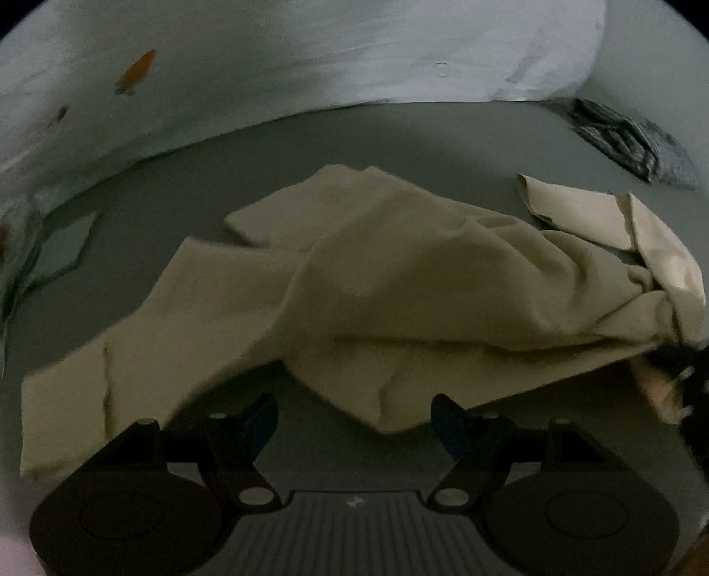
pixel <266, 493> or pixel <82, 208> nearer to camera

Pixel <266, 493>

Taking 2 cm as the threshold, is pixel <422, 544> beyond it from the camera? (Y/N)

Y

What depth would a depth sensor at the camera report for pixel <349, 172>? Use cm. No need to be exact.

33 cm

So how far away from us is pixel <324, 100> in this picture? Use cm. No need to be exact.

40 cm

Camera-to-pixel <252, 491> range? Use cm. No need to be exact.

6 cm

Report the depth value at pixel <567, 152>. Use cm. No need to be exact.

39 cm

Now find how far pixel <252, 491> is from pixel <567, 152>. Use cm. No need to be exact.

58 cm

